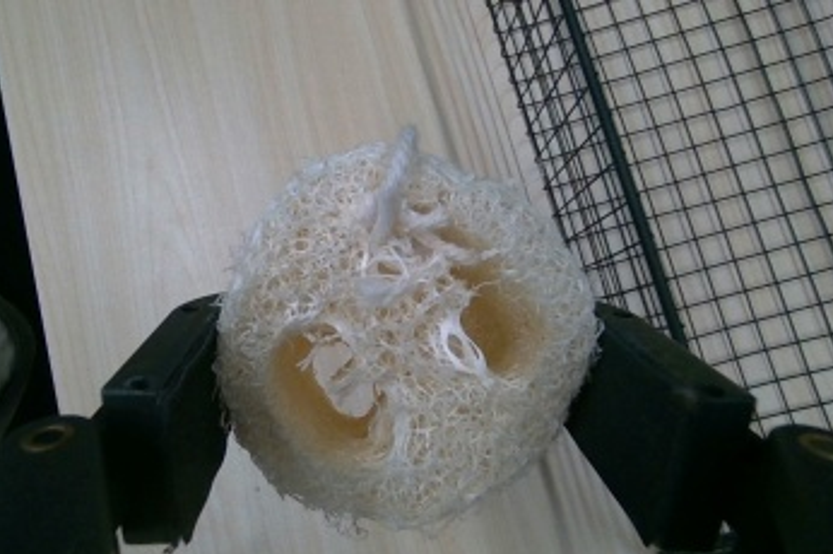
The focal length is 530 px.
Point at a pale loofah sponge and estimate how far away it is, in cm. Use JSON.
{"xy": [408, 331], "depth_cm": 6.9}
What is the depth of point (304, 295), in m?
0.069
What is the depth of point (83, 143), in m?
0.262
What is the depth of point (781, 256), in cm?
22.2
